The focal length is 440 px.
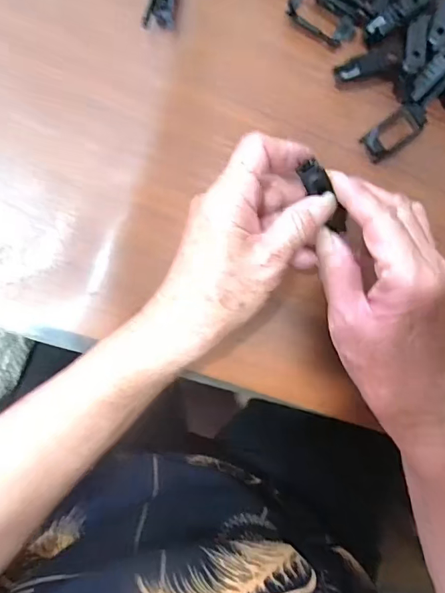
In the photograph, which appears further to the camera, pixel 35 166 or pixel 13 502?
pixel 35 166

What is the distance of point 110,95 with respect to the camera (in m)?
0.29

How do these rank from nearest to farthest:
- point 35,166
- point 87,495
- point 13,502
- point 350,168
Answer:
1. point 13,502
2. point 35,166
3. point 350,168
4. point 87,495

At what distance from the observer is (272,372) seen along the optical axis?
12.50 inches

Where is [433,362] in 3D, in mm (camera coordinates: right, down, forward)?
(109, 34, 232)

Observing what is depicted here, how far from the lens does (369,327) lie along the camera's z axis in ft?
0.77

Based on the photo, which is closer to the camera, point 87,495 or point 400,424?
point 400,424

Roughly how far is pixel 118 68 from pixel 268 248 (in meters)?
0.17

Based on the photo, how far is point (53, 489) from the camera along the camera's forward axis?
0.801 ft

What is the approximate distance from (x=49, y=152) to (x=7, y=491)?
201 millimetres

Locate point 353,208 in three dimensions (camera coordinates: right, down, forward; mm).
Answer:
(70, -48, 237)

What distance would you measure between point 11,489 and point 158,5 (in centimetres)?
30.0

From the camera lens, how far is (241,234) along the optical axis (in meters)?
0.23

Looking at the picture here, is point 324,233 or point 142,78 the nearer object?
point 324,233

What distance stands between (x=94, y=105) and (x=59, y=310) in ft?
0.45

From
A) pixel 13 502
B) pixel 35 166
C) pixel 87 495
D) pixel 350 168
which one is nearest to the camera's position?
pixel 13 502

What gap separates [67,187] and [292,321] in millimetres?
180

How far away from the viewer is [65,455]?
235 millimetres

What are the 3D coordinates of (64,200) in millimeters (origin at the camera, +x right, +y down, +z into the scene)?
(-103, -63, 284)

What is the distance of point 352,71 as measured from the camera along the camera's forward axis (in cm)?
29.1

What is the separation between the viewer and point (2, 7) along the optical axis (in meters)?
0.28

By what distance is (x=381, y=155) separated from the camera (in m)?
0.32

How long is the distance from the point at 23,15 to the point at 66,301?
0.19 m
